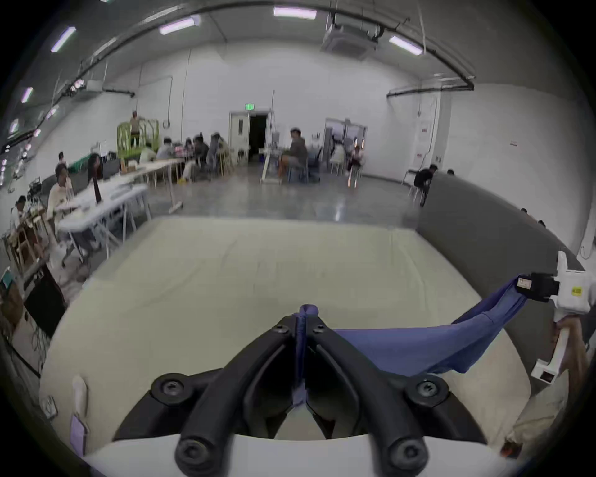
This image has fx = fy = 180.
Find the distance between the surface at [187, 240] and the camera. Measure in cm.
79.5 cm.
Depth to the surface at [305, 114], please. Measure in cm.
529.1 cm.
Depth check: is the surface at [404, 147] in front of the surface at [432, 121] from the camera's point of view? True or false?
False.
